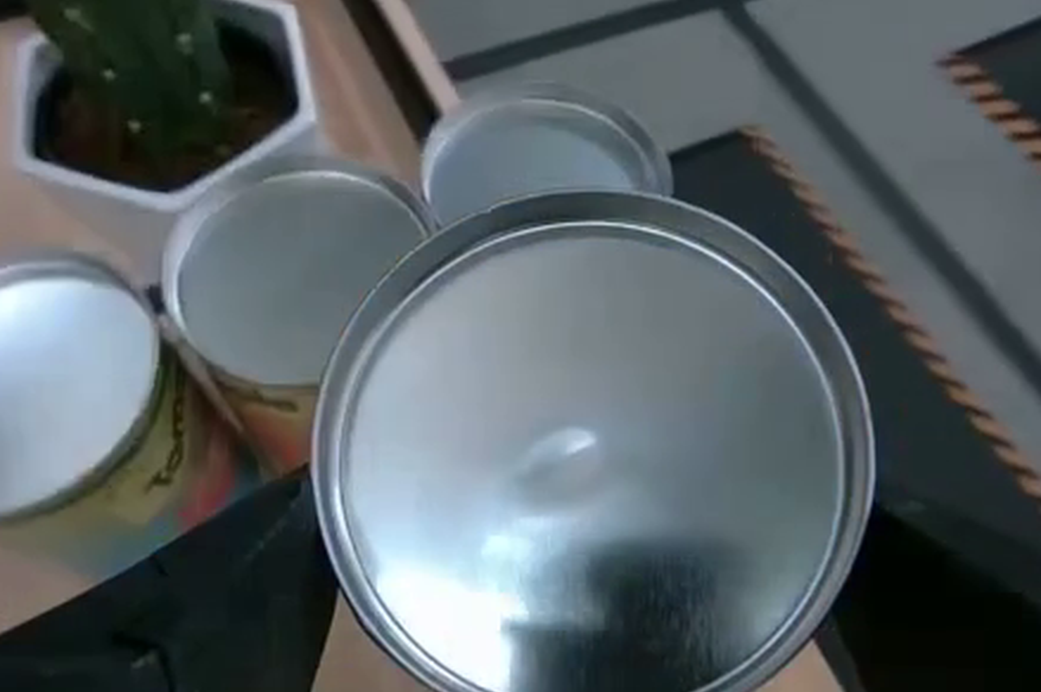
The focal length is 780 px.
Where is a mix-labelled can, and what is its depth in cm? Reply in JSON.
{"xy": [283, 247], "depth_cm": 19.3}
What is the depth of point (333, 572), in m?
0.094
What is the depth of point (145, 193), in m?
0.331
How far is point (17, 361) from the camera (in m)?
0.176
